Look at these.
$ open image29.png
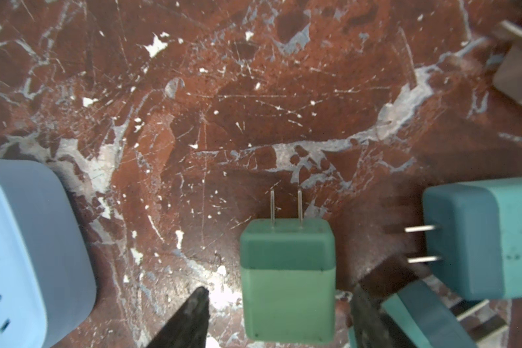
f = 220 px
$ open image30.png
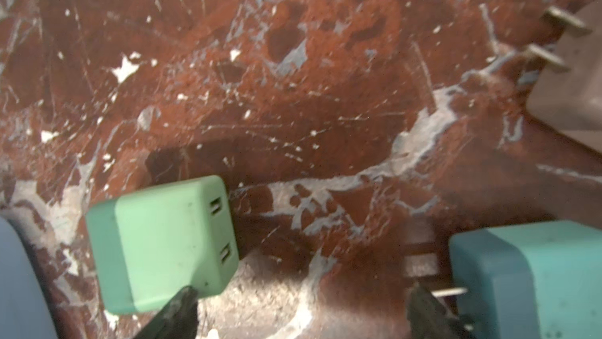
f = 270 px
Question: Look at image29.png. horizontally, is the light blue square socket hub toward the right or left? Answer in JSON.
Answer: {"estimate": "left"}

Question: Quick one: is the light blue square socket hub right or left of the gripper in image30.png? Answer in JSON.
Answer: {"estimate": "right"}

